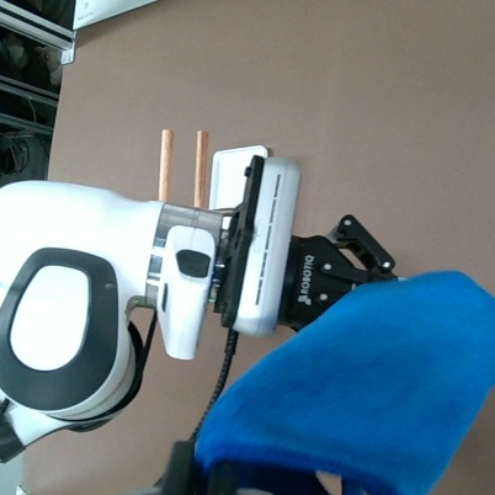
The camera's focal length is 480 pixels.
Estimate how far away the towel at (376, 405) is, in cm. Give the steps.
Actual size ≈ 6.9 cm
Opposite edges: (282, 345), (452, 454)
Apparent size = √((452 − 282)² + (454 − 345)²) = 202 px
Distance from the camera = focal length × actual size ÷ apparent size = 480 × 6.9 ÷ 202 = 16.4 cm
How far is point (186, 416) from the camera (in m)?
0.818
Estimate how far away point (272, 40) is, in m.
0.693
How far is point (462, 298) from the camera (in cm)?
20.6
